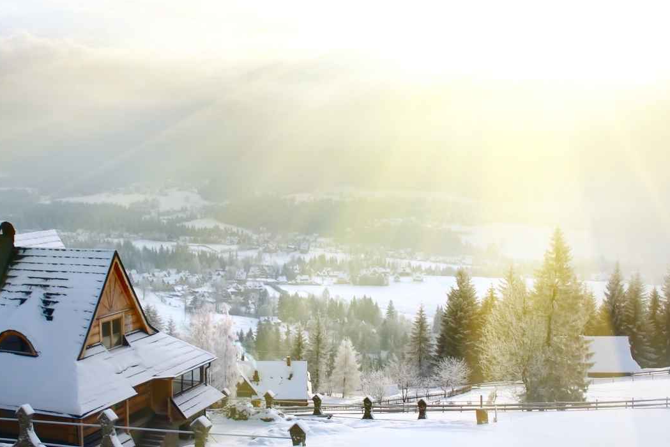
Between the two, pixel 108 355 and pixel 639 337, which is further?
pixel 639 337

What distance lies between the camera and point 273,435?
19.8 metres

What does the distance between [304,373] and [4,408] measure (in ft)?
126

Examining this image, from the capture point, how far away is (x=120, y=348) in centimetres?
1952

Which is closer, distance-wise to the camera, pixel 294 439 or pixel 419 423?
pixel 294 439

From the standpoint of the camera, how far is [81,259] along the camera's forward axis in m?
19.5

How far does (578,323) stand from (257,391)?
28737mm

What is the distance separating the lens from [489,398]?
117ft

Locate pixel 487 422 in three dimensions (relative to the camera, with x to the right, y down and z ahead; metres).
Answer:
(5.67, 7.42, 20.64)

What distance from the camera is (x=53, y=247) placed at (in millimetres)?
22197

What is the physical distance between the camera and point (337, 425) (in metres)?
19.8

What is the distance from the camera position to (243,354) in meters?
56.5

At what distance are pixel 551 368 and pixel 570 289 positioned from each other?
15.6ft

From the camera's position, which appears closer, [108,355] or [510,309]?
[108,355]

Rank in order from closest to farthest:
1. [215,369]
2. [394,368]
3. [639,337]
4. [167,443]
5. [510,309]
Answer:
[167,443]
[510,309]
[215,369]
[639,337]
[394,368]

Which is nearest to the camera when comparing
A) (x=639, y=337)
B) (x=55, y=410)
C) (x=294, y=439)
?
(x=294, y=439)

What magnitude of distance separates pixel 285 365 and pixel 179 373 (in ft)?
115

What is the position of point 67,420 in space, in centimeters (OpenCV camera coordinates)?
(-811, 596, 1632)

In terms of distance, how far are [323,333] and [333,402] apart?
1088 cm

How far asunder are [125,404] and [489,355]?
1177 inches

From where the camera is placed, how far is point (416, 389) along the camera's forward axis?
205ft

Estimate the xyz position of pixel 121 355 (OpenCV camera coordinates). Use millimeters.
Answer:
(-7482, 4605, 19052)

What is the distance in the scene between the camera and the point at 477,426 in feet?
66.1
